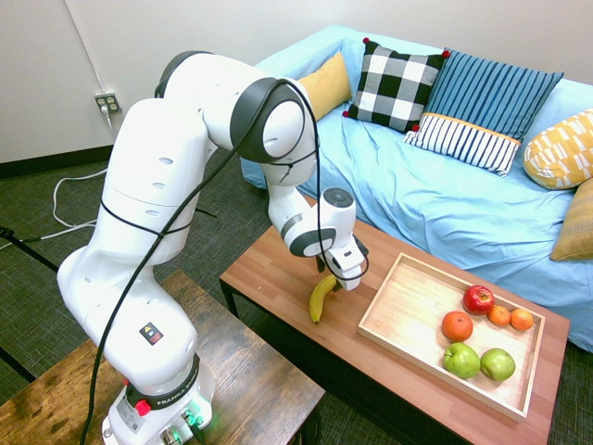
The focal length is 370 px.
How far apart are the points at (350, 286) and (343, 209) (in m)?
0.236
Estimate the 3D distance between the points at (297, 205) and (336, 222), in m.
0.101
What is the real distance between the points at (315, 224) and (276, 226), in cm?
10.0
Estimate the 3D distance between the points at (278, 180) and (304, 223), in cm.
18.5
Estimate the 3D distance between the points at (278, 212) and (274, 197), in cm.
4.9
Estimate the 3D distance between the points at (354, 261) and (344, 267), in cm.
3.0
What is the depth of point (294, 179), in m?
0.627
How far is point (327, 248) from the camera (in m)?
0.829
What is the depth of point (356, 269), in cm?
91.9
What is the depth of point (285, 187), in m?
0.658
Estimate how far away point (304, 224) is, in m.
0.815
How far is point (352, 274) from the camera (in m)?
0.918
